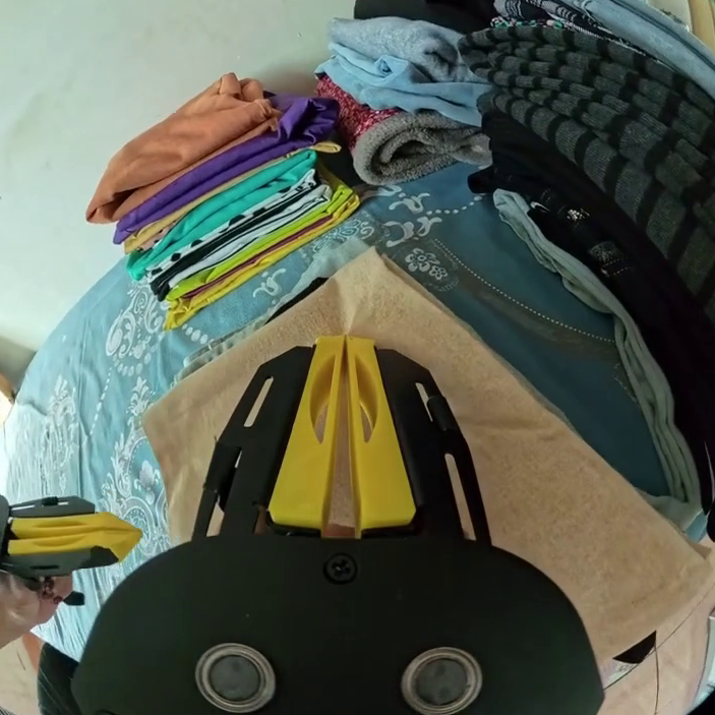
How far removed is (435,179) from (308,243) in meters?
0.222

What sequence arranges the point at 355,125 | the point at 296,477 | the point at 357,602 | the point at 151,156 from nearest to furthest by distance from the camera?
the point at 357,602 → the point at 296,477 → the point at 151,156 → the point at 355,125

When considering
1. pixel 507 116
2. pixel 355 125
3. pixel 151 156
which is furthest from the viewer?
pixel 355 125

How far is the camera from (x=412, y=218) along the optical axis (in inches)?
14.36

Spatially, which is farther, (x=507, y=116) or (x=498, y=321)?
(x=498, y=321)

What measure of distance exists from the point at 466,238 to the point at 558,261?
4.73 inches

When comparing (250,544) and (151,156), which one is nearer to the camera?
(250,544)

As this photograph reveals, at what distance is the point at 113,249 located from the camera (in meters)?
0.589

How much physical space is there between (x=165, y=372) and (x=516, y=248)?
1.705 feet

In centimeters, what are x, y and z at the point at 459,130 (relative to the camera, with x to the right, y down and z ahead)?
(15.1, -31.9, 31.6)

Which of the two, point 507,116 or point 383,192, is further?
point 383,192

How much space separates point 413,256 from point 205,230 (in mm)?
289

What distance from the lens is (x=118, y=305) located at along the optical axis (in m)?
0.525

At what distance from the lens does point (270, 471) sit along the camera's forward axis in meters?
0.068

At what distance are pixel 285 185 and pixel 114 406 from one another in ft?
1.535

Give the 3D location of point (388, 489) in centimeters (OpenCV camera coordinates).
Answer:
(0.8, 3.3, 6.7)

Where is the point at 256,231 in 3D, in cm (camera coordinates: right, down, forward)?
(-14.5, -18.4, 37.6)

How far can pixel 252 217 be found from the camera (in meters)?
0.361

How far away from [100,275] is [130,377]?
51.3cm

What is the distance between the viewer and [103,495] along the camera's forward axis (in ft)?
1.044

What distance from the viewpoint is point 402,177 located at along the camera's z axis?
0.383 m

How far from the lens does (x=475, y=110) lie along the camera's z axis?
0.278m

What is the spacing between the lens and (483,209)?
0.339m
